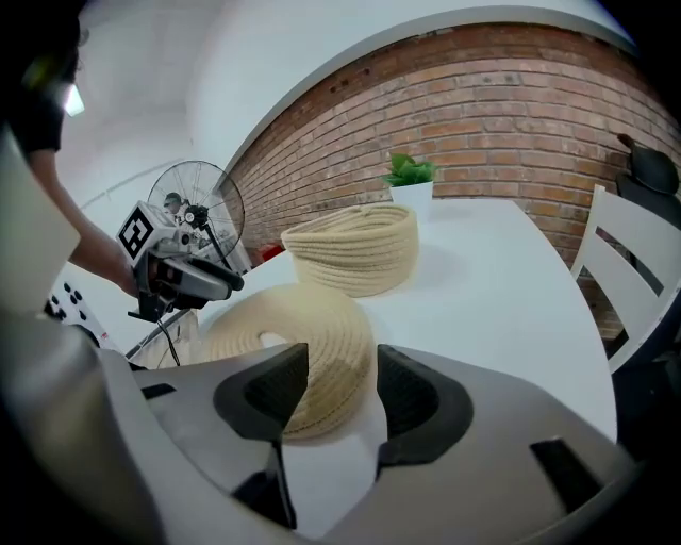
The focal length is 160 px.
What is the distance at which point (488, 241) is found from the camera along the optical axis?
0.226 meters

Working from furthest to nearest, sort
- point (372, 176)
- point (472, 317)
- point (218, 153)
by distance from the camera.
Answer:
point (218, 153)
point (372, 176)
point (472, 317)

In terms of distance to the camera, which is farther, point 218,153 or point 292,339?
point 218,153

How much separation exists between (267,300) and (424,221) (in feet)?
1.257

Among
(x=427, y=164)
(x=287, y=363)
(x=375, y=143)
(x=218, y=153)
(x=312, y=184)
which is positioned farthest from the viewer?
(x=218, y=153)

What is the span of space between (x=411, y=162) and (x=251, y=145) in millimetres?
1447

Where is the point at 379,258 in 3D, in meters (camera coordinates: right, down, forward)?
(0.039, -0.013, 0.166)

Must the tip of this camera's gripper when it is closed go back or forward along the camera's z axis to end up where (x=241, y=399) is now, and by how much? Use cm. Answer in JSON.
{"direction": "back", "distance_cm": 6.8}

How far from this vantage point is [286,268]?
34.6cm

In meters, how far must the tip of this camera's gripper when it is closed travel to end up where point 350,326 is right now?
0.045

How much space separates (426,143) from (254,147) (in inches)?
51.64

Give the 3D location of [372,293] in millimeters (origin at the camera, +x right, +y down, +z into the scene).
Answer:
(38, 28, 194)

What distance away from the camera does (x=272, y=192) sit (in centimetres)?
122.6

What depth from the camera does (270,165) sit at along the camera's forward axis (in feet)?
3.508

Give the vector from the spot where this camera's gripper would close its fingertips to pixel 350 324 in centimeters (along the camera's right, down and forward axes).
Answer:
(1.6, -0.1, 4.4)

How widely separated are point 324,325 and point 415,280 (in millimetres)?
131

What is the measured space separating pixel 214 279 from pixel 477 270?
35.0 cm

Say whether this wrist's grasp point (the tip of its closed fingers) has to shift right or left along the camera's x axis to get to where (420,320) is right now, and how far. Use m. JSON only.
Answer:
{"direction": "right", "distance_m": 0.086}

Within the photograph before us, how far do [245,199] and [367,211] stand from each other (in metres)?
1.922

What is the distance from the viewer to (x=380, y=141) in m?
0.584

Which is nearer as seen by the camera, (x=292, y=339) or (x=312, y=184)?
(x=292, y=339)

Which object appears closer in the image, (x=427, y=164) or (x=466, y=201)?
(x=427, y=164)

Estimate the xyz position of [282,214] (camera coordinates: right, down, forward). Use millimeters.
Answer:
(-513, -485, 1306)

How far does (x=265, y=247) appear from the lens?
1566mm

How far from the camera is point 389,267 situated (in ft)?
0.569

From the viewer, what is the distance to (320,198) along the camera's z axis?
3.158 feet

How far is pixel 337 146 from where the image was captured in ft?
2.319
